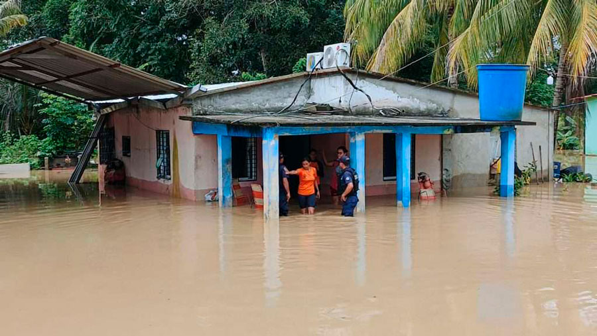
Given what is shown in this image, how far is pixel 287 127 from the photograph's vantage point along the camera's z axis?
12.9 meters

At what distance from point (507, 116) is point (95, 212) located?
10077 mm

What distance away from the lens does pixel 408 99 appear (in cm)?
1708

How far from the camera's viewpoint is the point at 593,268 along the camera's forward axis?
888 centimetres

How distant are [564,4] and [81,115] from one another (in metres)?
20.3

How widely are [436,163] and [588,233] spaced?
23.2 feet

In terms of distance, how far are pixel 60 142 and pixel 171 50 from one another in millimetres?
6645

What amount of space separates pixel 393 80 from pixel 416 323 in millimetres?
10925

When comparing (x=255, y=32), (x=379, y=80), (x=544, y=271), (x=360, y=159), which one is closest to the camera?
(x=544, y=271)

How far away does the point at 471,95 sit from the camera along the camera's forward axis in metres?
18.1

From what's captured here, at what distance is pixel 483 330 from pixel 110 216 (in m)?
9.70

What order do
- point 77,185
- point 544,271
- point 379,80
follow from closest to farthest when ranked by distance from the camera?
point 544,271 < point 379,80 < point 77,185

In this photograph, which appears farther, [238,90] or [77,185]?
[77,185]

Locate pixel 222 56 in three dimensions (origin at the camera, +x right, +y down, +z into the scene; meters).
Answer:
(-3.04, -4.48, 25.27)

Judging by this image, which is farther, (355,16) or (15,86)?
(15,86)

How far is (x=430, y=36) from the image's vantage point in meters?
25.0

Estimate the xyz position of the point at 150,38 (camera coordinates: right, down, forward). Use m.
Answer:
(-6.30, -5.51, 26.81)

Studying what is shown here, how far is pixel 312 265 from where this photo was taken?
917cm

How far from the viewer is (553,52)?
66.9 ft

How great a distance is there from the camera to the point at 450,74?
1898cm

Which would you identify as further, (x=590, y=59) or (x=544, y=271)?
(x=590, y=59)

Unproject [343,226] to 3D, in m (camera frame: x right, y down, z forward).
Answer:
(0.89, 1.14, 12.40)

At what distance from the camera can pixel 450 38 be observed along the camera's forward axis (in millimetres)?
21109
